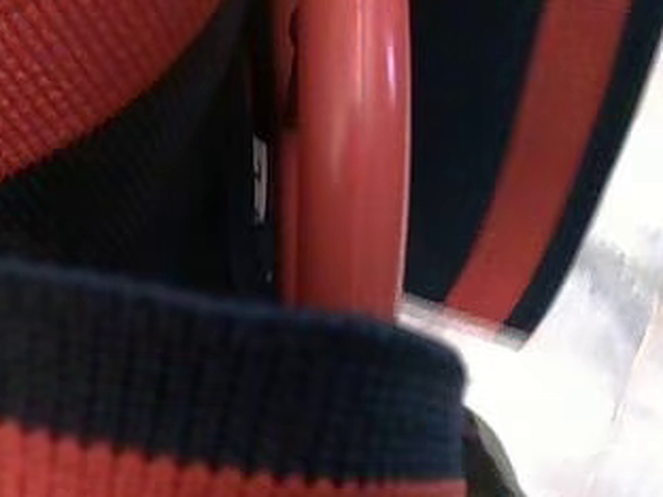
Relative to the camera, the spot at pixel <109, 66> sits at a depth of 6 cm.
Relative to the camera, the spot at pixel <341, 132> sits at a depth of 7 cm.
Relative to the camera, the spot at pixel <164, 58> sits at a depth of 6 cm.
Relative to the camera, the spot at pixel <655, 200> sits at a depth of 90 cm.
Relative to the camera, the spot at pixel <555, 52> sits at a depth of 12 cm.
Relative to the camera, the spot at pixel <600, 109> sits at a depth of 13 cm.
